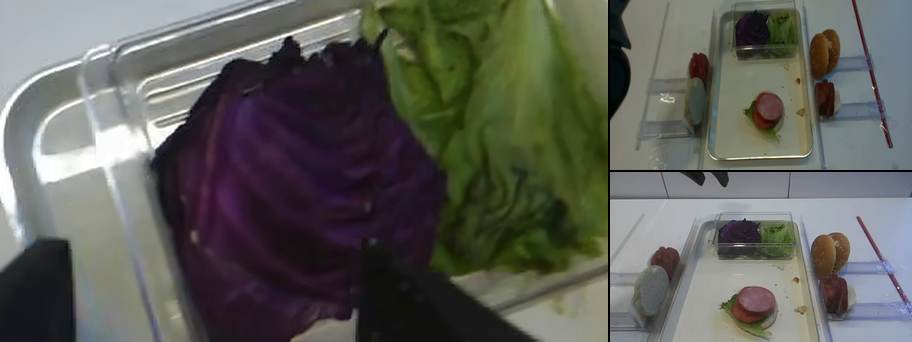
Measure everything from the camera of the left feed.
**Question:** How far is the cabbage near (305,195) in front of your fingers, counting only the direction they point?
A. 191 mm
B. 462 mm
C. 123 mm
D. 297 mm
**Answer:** C

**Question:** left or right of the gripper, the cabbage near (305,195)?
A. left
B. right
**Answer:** B

